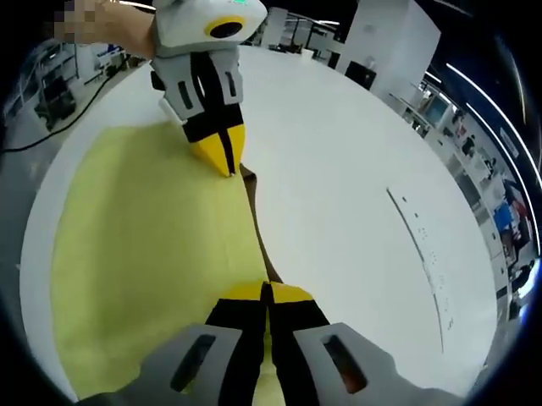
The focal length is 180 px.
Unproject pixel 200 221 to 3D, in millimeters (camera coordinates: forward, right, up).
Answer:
(138, -54, -14)

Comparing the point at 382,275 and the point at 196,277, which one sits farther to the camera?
the point at 382,275

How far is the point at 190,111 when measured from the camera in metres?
0.123

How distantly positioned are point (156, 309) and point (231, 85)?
0.194m

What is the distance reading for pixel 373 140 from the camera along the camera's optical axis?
314 millimetres

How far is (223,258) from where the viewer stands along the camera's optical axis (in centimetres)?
12.5

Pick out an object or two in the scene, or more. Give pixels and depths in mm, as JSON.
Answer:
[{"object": "narrow brown strip", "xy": [254, 207], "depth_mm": 159}, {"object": "garment", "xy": [143, 244], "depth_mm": 115}]

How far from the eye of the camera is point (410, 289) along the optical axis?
0.137m

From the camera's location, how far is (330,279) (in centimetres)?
13.6

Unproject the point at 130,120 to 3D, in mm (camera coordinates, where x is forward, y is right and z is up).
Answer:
(214, -231, 141)

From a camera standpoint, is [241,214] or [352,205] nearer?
[241,214]

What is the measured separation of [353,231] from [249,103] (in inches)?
10.75

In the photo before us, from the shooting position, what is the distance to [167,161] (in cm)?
16.6

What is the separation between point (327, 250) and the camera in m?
0.152

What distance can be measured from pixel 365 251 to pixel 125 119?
1.317 ft

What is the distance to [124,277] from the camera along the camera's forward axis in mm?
97

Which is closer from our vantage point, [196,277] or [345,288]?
[196,277]

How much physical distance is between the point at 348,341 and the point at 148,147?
0.804 feet
